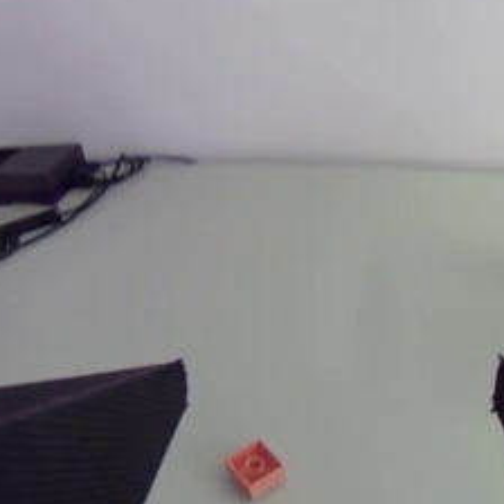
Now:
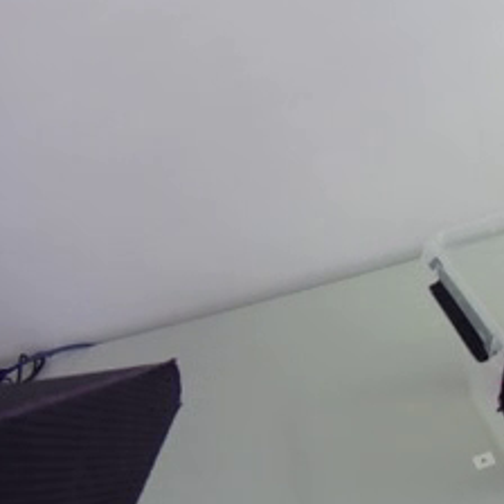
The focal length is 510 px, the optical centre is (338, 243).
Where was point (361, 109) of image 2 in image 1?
out of view
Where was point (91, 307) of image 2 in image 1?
[204, 126]
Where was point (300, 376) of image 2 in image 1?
[391, 232]
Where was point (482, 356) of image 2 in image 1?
out of view
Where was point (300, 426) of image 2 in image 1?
[382, 270]
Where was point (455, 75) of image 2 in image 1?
out of view
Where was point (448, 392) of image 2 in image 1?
out of view
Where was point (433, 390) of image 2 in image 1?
out of view
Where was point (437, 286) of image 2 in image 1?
out of view
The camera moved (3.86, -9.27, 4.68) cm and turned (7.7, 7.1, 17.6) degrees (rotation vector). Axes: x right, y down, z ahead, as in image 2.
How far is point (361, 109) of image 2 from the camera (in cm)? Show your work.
Same point in image 1: out of view, so can't triangulate
Estimated depth ≈ 66.2 cm
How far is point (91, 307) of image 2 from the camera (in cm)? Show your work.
Same point in image 1: (204, 126)
Lens distortion: too large to triangulate
Estimated depth ≈ 71.2 cm
